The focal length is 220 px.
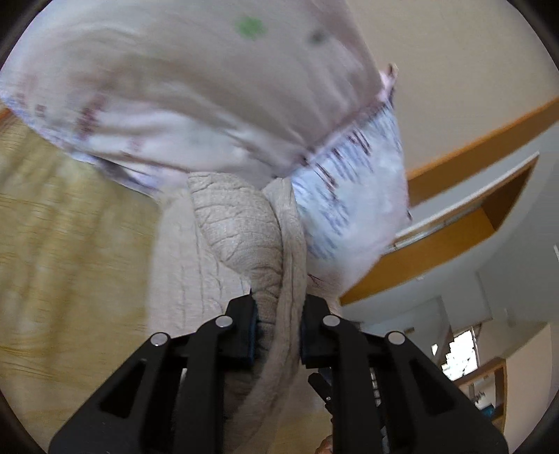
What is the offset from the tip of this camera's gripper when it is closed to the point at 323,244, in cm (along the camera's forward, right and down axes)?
(23.4, 7.8, -0.6)

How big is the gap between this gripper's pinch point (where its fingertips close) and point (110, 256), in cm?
14.7

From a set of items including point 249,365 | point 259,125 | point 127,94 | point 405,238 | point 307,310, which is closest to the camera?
point 249,365

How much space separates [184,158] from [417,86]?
0.45 m

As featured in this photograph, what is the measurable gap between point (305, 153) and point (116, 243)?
0.26m

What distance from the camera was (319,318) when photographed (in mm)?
88

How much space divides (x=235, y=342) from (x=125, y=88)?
0.659ft

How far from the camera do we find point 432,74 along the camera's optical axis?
27.1cm

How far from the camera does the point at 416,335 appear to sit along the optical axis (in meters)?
3.44

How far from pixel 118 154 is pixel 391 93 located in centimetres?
41.5

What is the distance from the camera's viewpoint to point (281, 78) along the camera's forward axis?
6.76 inches

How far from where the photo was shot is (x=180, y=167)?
197 mm

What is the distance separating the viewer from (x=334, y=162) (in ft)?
1.04

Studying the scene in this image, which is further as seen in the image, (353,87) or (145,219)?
(353,87)

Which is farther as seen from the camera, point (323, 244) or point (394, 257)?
point (394, 257)

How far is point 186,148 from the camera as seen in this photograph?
18.8 centimetres

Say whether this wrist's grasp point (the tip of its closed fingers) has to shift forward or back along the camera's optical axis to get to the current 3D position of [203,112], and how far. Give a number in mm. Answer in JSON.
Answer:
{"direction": "forward", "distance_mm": 45}

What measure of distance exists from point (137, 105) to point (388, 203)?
46.5cm

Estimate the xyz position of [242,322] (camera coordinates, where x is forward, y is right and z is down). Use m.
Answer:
(0.083, -0.015, 0.039)

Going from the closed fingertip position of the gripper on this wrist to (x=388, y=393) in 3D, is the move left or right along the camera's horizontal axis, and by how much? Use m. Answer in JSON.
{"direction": "right", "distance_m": 0.038}

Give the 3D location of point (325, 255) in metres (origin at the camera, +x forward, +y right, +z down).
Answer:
(0.380, 0.086, 0.049)

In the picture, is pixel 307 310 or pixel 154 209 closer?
pixel 307 310

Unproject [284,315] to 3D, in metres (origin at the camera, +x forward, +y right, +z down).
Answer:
(0.098, 0.003, 0.042)

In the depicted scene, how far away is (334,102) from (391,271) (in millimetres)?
1732

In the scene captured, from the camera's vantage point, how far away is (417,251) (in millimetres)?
1578

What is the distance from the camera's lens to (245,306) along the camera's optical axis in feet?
0.31

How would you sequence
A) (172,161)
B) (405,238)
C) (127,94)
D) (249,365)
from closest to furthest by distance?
1. (249,365)
2. (127,94)
3. (172,161)
4. (405,238)
